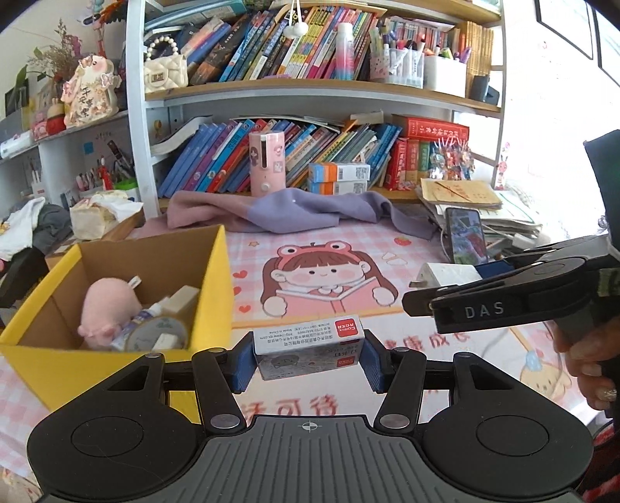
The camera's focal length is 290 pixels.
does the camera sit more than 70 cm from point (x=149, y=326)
no
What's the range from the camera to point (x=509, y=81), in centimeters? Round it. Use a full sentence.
Point (x=509, y=81) sits 52 cm from the camera.
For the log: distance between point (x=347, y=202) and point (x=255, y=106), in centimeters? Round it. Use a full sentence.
From point (x=347, y=202) to point (x=255, y=106) it is 44 cm.
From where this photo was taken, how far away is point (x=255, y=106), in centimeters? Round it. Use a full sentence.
The depth of point (x=255, y=106) is 76 cm.
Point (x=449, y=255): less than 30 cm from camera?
no
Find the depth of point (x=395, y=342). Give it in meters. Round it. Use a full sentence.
The camera is separated from point (x=395, y=342) by 0.34 m.
